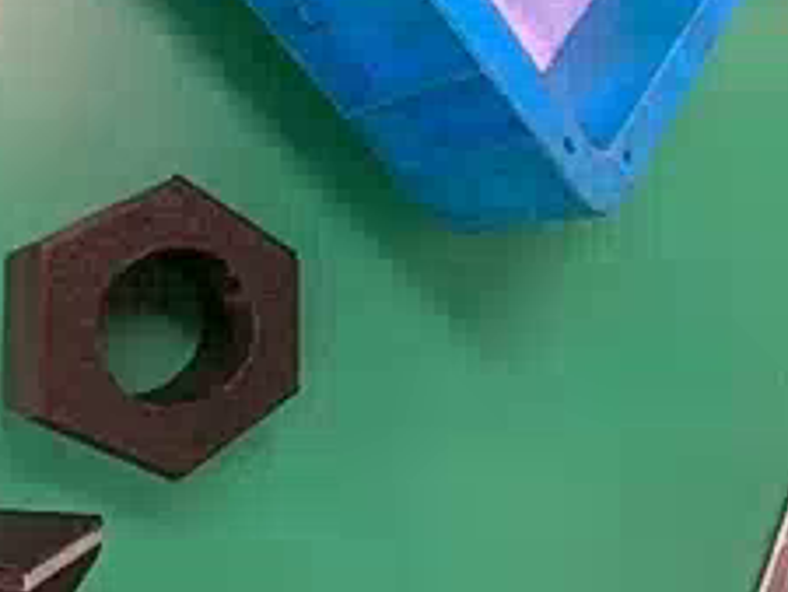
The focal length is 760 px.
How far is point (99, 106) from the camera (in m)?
0.276
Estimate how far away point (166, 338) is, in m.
0.285
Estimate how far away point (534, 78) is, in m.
0.275
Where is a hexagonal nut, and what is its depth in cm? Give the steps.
Pixel: (162, 429)
Endpoints: (150, 190), (150, 471)
Size in the image = 471 - 190 = 281 px
Real size ≈ 8.7 cm
Depth = focal length * real size / size in the image = 760 * 8.7 / 281 = 23.5 cm
